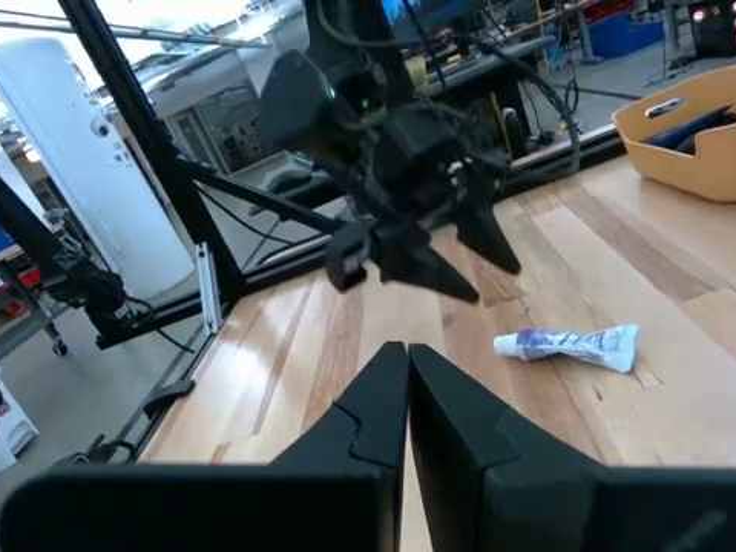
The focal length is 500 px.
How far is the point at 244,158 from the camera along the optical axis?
5143 mm

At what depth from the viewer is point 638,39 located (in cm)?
540.5

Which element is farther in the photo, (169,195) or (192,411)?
(169,195)

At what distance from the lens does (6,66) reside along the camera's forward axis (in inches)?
134.33

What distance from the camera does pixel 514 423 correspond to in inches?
2.74

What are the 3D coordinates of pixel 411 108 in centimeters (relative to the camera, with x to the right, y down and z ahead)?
(3.2, -12.3, 36.6)

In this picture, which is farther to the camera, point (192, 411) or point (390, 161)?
point (192, 411)

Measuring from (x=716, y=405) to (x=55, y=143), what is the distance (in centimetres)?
429.5

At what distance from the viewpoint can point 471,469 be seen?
62 mm

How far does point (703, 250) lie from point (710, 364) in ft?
0.494

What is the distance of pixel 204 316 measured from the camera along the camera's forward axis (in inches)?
29.10

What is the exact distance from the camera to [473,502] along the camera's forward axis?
0.205 feet

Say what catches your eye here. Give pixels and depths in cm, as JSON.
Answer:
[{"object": "tube", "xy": [572, 345], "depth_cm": 35.7}]

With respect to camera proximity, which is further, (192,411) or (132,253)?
(132,253)

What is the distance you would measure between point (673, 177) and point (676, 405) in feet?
1.044

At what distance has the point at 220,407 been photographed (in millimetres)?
512

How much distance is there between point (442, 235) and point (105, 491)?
0.657 metres

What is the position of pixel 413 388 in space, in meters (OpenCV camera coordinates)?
(0.008, 0.020, 0.090)
